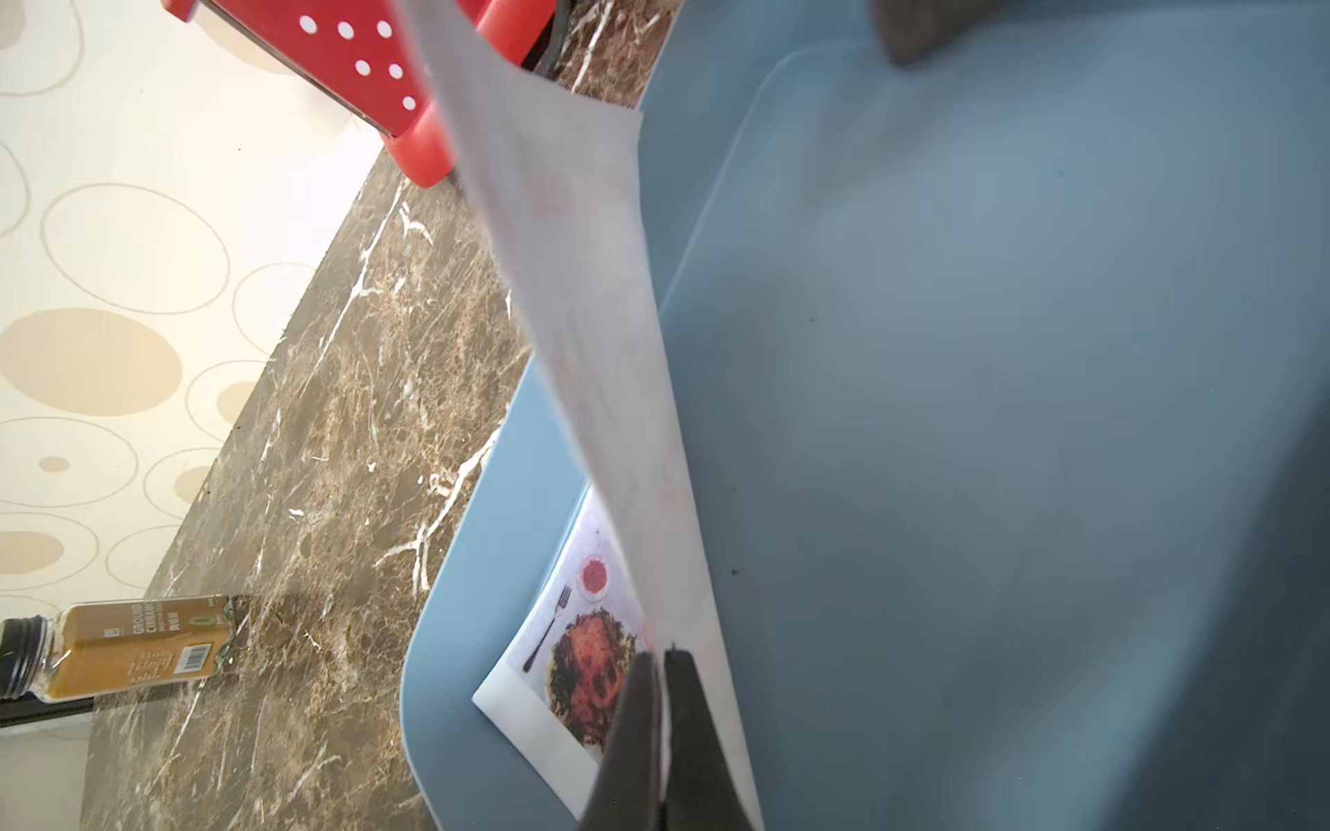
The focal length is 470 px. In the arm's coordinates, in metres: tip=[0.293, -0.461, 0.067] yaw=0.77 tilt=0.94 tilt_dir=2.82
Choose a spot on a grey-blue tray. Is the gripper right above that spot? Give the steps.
Grey-blue tray: pixel (990, 269)
Spot straight below the gripper: (746, 651)
Offset right in the image ≈ 0.074 m
Offset up in the image ≈ 0.088 m
Image right, in the arm's axes = (cos(yaw), sin(yaw)) = (cos(0.77), sin(0.77)) = (0.718, 0.696)
Image up, in the arm's axes = (-sin(yaw), cos(yaw)) = (-0.696, 0.718)
Move = offset right × image right + offset up × image up = 0.074 × (0.718, 0.696) + 0.088 × (-0.696, 0.718) = (-0.008, 0.115) m
New position = tip + move = (0.293, -0.461) + (-0.008, 0.115) = (0.285, -0.346) m
Length of the move = √((-0.008)² + 0.115²) = 0.115 m
Lined up (within 0.02 m)? 0.115 ≥ 0.02, so no
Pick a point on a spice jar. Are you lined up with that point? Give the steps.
Spice jar: pixel (108, 647)
Spot straight below the gripper: (746, 651)
Offset right in the image ≈ -0.411 m
Offset up in the image ≈ -0.018 m
Image right, in the arm's axes = (cos(yaw), sin(yaw)) = (cos(0.77), sin(0.77)) = (0.718, 0.696)
Image up, in the arm's axes = (-sin(yaw), cos(yaw)) = (-0.696, 0.718)
Move = offset right × image right + offset up × image up = -0.411 × (0.718, 0.696) + (-0.018) × (-0.696, 0.718) = (-0.283, -0.299) m
New position = tip + move = (0.293, -0.461) + (-0.283, -0.299) = (0.010, -0.760) m
Length of the move = √((-0.283)² + (-0.299)²) = 0.412 m
Lined up (within 0.02 m)? 0.412 ≥ 0.02, so no
